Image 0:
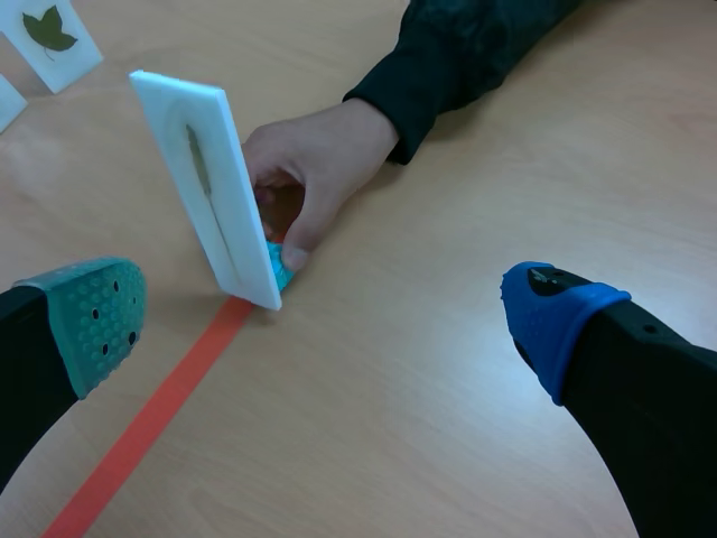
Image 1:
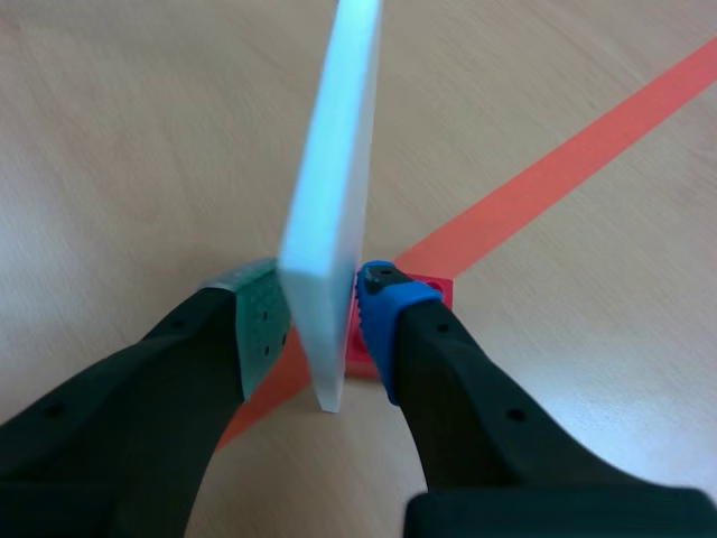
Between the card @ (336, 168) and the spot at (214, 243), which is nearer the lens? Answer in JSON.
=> {"answer": "card @ (336, 168)"}
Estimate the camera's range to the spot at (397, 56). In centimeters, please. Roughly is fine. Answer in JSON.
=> {"answer_cm": 23}
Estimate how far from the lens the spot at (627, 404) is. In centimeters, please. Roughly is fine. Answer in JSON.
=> {"answer_cm": 16}
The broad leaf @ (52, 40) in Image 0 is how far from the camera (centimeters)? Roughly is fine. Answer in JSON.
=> {"answer_cm": 39}
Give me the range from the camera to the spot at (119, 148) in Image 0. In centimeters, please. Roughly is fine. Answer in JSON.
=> {"answer_cm": 38}
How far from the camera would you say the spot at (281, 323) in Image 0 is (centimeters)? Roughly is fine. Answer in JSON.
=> {"answer_cm": 30}
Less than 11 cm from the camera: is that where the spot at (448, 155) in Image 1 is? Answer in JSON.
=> {"answer": false}
